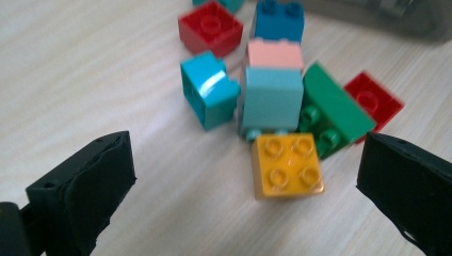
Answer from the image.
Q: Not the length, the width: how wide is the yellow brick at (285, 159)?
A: 0.034 m.
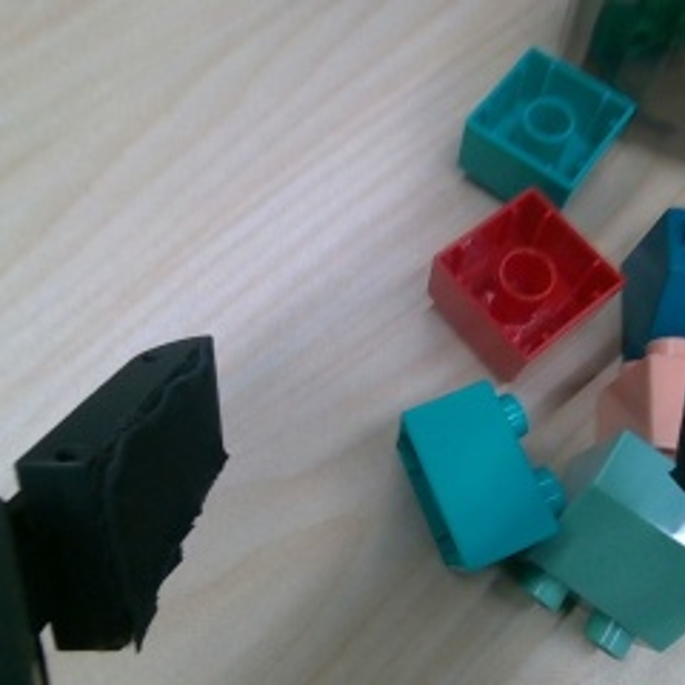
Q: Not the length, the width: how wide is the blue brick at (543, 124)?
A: 0.031 m.
